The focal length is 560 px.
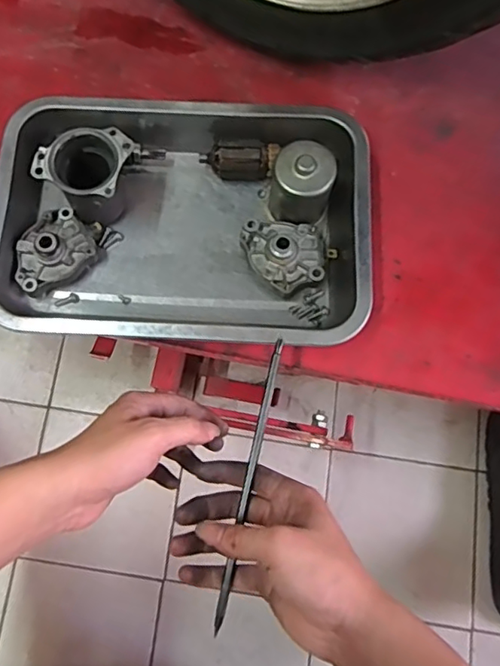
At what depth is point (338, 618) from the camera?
33.8 cm

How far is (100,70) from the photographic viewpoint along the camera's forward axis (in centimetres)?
53.5

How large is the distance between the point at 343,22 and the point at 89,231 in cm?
27.4

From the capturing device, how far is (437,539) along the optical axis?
778mm

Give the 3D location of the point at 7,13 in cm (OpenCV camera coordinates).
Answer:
(-24.4, -32.0, 53.8)

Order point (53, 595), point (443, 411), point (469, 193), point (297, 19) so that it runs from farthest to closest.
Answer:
point (443, 411) > point (53, 595) > point (469, 193) > point (297, 19)

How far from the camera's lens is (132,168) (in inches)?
20.03

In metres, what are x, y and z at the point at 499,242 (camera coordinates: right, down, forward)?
(0.222, -0.082, 0.521)

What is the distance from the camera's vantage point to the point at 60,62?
532 millimetres

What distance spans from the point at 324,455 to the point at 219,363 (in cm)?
19.1

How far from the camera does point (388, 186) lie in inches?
20.59

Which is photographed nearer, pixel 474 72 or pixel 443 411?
pixel 474 72

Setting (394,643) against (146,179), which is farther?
(146,179)

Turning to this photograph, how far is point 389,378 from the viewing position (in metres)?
0.480

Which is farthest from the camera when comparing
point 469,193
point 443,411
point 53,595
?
point 443,411

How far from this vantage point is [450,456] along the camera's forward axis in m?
0.798

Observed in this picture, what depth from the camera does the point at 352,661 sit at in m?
0.338

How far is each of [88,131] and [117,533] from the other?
1.750ft

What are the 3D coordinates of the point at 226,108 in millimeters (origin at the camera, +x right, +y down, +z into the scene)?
(-22, -196, 484)

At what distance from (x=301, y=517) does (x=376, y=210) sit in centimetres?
28.3

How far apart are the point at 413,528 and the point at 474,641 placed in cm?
15.0

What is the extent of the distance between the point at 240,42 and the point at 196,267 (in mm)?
238

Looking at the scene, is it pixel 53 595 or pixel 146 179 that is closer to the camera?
pixel 146 179
